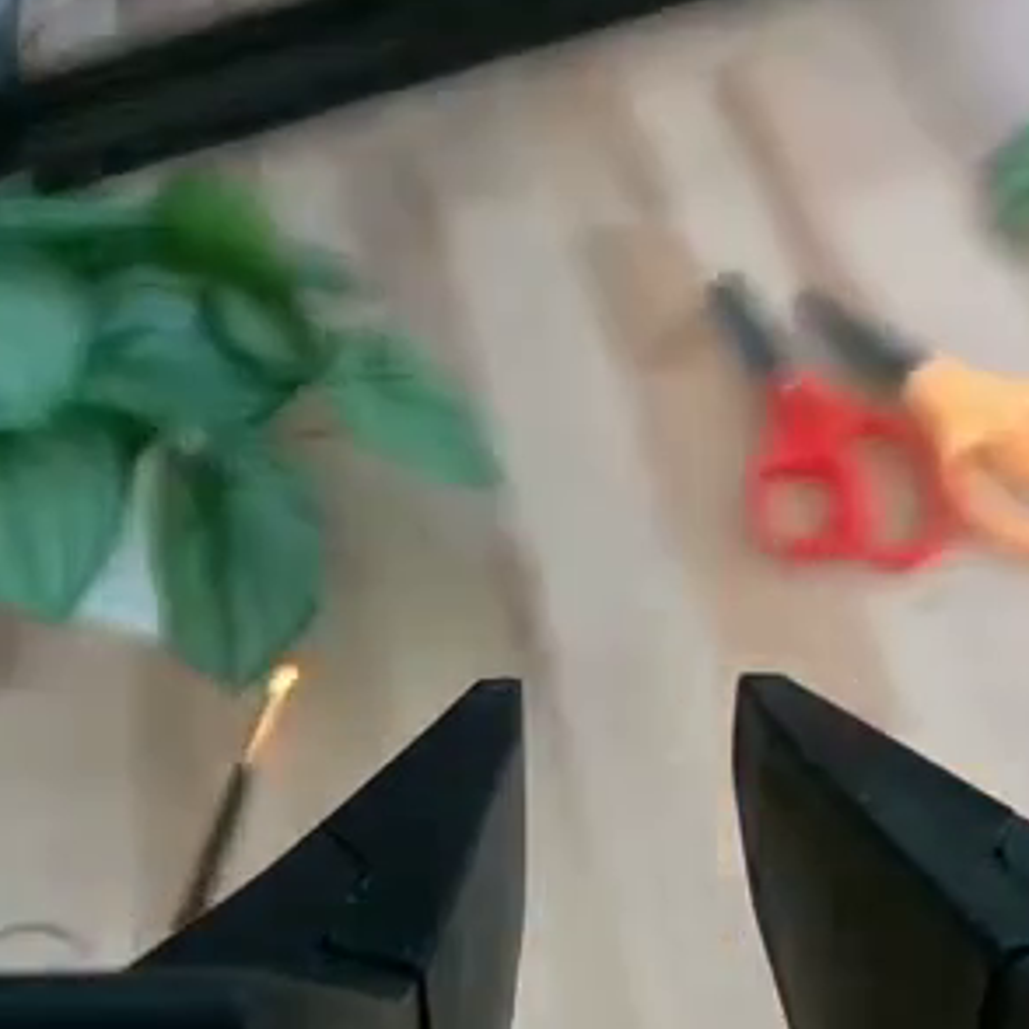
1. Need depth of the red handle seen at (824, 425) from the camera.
34.4 cm
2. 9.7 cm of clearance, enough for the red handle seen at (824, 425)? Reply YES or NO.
YES
